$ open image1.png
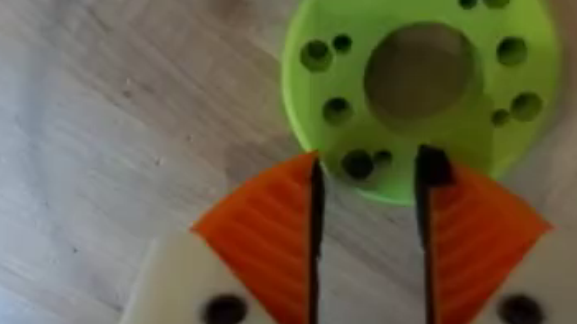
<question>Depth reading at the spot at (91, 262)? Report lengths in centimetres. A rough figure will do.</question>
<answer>The camera is 24 centimetres from the spot at (91, 262).</answer>
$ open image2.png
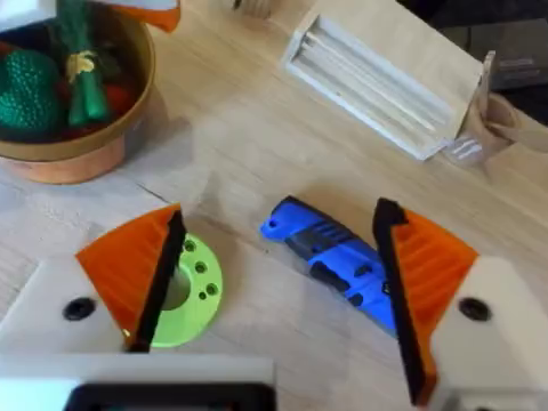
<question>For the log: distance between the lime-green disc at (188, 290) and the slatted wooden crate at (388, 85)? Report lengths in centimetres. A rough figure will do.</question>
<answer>Straight line: 28 centimetres.</answer>
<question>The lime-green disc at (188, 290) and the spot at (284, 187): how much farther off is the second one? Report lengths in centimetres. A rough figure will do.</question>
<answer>7 centimetres, approximately.</answer>
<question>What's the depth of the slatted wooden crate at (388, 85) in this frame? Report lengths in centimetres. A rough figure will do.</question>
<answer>The depth is 42 centimetres.</answer>
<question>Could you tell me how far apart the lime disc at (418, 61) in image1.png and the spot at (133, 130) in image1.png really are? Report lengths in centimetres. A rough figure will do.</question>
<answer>Around 10 centimetres, point to point.</answer>
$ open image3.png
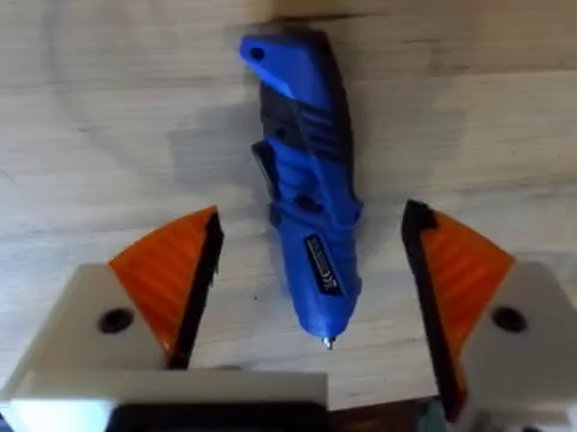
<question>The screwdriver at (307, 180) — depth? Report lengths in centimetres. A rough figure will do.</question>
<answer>24 centimetres from the camera.</answer>
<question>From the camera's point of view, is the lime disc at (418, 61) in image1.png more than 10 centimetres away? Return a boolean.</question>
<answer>True</answer>
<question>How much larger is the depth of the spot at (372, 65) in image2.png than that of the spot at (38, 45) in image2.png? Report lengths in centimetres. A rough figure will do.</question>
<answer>By about 13 centimetres.</answer>
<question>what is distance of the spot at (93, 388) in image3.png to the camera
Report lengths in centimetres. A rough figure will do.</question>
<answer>The camera is 11 centimetres from the spot at (93, 388) in image3.png.</answer>
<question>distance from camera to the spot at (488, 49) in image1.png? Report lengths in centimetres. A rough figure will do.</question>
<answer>About 19 centimetres.</answer>
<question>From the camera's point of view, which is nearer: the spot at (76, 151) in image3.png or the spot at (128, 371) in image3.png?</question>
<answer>It looks like the spot at (128, 371) in image3.png is nearer.</answer>
